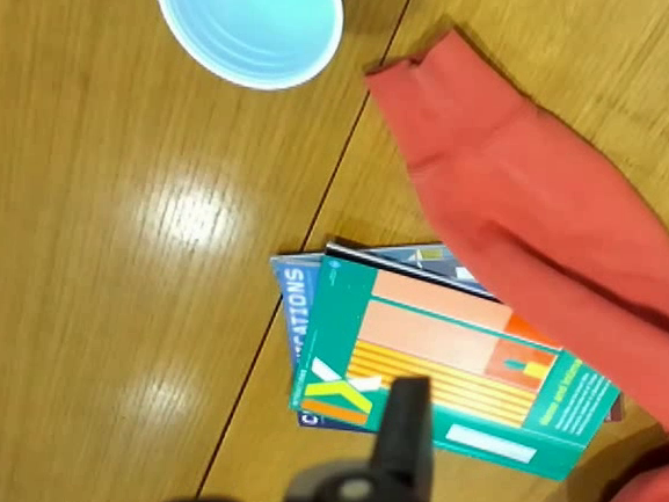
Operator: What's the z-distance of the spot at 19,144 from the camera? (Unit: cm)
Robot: 71.0 centimetres.
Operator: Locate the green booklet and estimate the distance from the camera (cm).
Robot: 448,370, 74.0 centimetres
